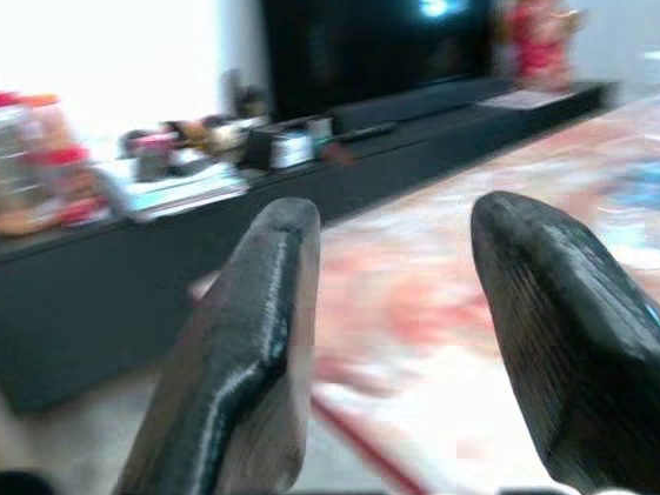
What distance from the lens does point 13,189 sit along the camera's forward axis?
2.931 ft

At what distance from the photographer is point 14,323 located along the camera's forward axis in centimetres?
87.6

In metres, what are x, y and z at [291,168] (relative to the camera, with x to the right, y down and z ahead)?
(-0.093, -0.185, 1.129)

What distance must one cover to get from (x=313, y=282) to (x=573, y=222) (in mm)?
41

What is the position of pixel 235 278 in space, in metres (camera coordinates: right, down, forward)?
(-0.013, 0.004, 0.065)

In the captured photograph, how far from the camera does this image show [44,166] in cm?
92.8

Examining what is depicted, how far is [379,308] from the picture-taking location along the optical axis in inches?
11.73

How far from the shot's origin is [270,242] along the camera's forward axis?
0.232ft

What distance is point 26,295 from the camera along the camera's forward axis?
2.864ft

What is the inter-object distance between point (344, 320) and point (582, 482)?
22.8 centimetres

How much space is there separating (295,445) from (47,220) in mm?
1017

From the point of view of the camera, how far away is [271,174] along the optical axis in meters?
1.108

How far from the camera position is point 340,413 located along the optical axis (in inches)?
8.87

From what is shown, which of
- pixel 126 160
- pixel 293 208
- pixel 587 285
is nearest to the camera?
pixel 587 285

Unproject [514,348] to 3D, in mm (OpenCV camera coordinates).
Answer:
(30, 17, 78)

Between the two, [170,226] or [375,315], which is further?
[170,226]

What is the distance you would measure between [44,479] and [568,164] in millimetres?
920

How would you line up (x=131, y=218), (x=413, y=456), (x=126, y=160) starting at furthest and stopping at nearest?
(x=126, y=160) > (x=131, y=218) > (x=413, y=456)

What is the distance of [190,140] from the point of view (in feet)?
4.151

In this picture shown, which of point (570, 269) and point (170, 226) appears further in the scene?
point (170, 226)

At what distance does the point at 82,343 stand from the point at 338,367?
0.861 meters
